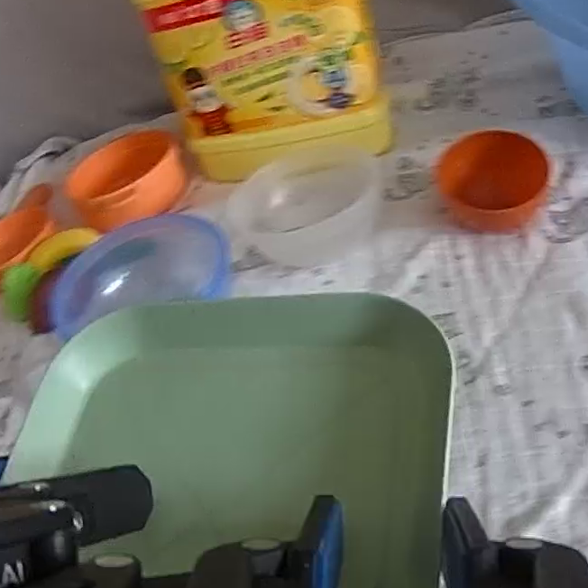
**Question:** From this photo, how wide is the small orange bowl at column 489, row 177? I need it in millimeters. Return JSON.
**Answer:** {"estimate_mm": 65}

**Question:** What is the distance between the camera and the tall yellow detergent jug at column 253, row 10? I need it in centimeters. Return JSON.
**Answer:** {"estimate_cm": 37.5}

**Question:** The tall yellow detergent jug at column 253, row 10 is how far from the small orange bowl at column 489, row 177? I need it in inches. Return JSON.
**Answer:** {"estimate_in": 7.1}

